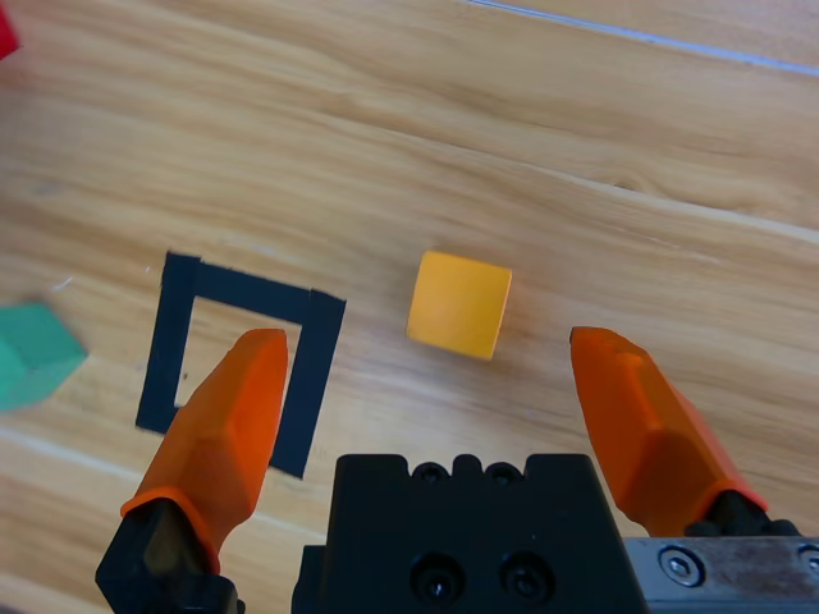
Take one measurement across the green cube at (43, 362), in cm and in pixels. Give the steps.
Real size ≈ 5.3 cm
Edges: (43, 305), (43, 399)
Size in pixels = 399 − 305 = 94 px
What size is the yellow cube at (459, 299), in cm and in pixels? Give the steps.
Real size ≈ 3.8 cm
Edges: (447, 348), (469, 260)
Size in pixels = √((469 − 447)² + (348 − 260)²) = 91 px
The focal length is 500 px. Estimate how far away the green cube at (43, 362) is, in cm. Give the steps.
Depth = focal length × real size ÷ size in pixels = 500 × 5.3 ÷ 94 = 28.2 cm
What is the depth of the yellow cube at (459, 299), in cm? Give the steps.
Depth = focal length × real size ÷ size in pixels = 500 × 3.8 ÷ 91 = 20.9 cm
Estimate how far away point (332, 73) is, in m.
0.247
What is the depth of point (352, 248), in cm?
25.6
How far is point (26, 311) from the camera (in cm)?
26.7
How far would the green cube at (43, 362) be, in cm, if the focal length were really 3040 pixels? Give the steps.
Depth = focal length × real size ÷ size in pixels = 3040 × 5.3 ÷ 94 = 171.4 cm
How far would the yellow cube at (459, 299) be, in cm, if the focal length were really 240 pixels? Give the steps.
Depth = focal length × real size ÷ size in pixels = 240 × 3.8 ÷ 91 = 10.0 cm
